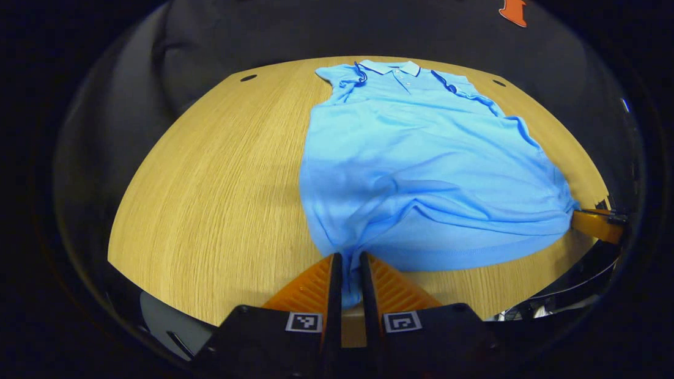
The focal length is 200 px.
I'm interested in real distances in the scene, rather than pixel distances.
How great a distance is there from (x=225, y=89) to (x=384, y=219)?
60.3 centimetres

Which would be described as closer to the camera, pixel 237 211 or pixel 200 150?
pixel 237 211

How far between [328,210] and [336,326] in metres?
0.12

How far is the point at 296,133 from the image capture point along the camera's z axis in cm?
26.2

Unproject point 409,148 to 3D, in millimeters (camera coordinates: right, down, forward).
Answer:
(85, -55, 215)

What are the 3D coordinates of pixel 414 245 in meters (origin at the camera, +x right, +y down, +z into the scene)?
(0.065, 0.054, 0.149)

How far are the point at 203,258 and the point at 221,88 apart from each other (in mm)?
591

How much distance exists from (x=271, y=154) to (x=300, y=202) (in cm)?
9.3

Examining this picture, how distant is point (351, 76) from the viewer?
0.37 meters

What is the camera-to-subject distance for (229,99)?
1.265ft

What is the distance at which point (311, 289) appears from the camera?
98 millimetres

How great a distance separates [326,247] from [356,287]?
0.150ft

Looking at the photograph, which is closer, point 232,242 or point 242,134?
point 232,242

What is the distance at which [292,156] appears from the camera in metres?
0.23

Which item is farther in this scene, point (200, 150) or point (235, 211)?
point (200, 150)

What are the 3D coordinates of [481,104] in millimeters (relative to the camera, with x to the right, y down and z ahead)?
(296, -199, 286)

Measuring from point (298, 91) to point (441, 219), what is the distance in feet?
1.22

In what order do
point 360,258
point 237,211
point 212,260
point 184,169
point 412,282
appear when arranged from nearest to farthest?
1. point 412,282
2. point 360,258
3. point 212,260
4. point 237,211
5. point 184,169

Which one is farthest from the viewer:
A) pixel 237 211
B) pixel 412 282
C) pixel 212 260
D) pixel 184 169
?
pixel 184 169

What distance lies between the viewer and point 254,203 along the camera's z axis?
19.8 centimetres

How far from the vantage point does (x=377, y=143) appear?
22.5 centimetres

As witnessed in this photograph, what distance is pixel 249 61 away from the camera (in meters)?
0.53

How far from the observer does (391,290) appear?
0.09m
